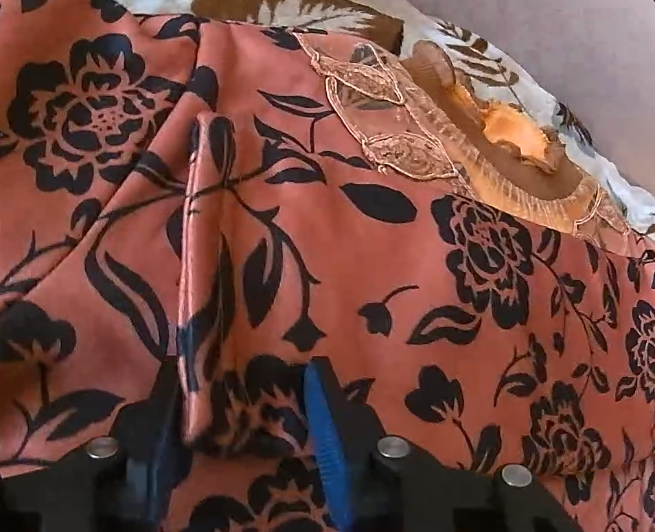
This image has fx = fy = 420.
Estimate depth: point (340, 133). In meters, please. Leave out the unit.
Answer: 0.186
What is the distance between point (175, 493) and point (143, 347), measured point to point (meters)? Leave out the unit.
Answer: 0.042
Estimate depth: point (307, 247). In meters, please. Leave out the unit.
Answer: 0.145
distance from camera to point (63, 499) (meters)? Leave out the unit.
Answer: 0.054
How far is point (175, 493) from me, looking through this camera (meters)? Leave out the unit.
Answer: 0.095
Does point (562, 15) sit beyond the 0.18 m mark from the camera? (Y/N)
Answer: Y
